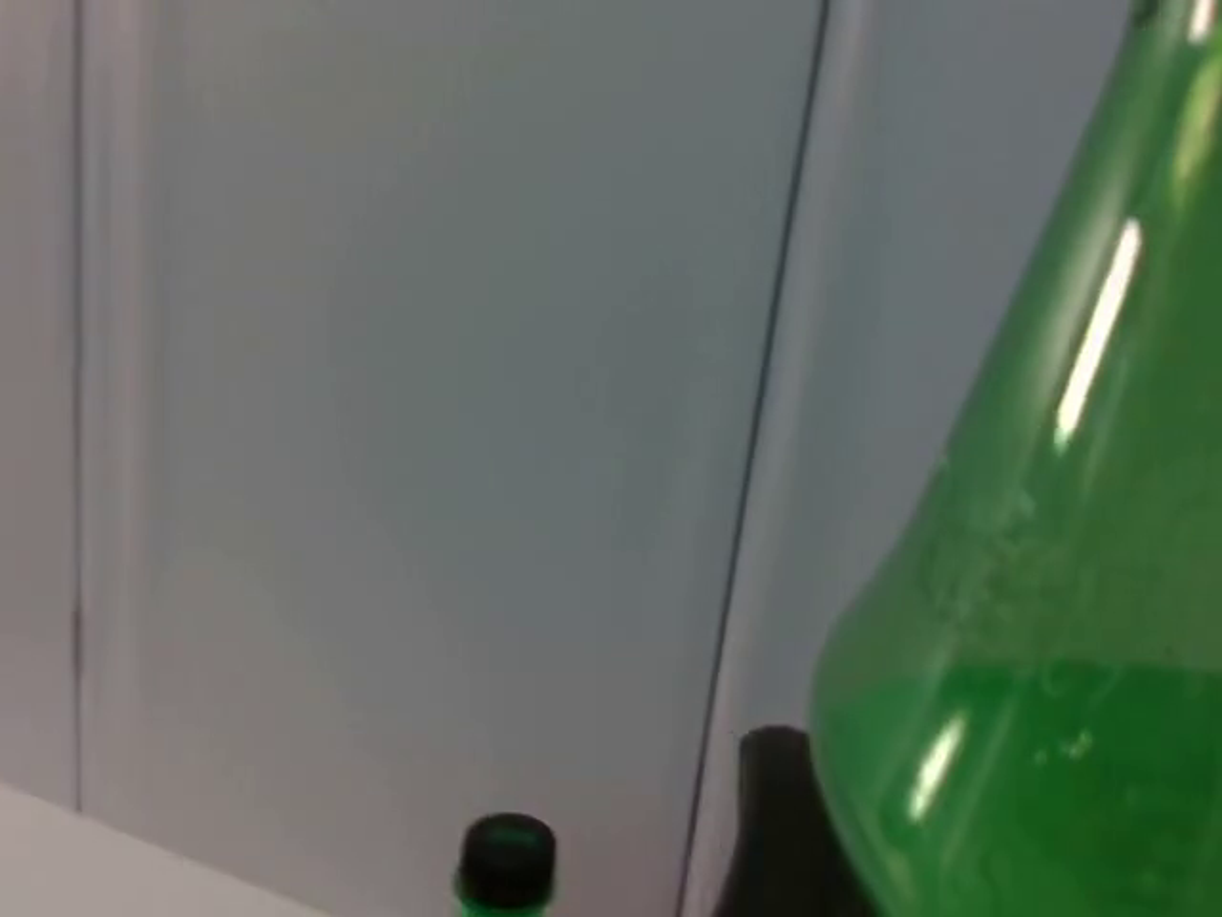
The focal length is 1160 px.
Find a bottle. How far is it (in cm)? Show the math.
Location: (506, 870)
Edge pixels: (461, 865), (554, 865)
Size in the image = 554 − 461 = 93 px
Real size ≈ 2.8 cm
Depth = focal length × real size / size in the image = 1160 × 2.8 / 93 = 34.9 cm
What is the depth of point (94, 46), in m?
0.595
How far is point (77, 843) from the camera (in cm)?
72.5
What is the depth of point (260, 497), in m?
0.622
